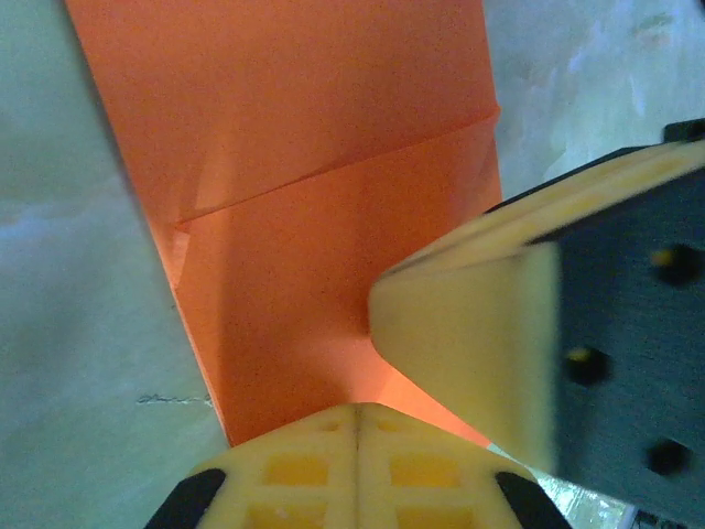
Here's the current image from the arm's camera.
1. Range to the spot at (557,201)? I need it in cm.
approx. 7.9 cm
2. I'd like to know how much farther the spot at (308,262) is than the spot at (498,366) from where the camera is. I need it in cm.
approx. 2.0 cm
3. Estimate how far the spot at (498,366) lies from the spot at (613,52) in the physical scene. I need it in cm.
approx. 17.8 cm
4. I'd like the distance from the camera to the spot at (354,483). I need it in cm.
approx. 6.1 cm
5. please estimate depth for the spot at (613,52)
I need it in cm.
approx. 17.9 cm
6. How far does the camera sit from the spot at (223,174)? I need it in cm.
approx. 7.2 cm
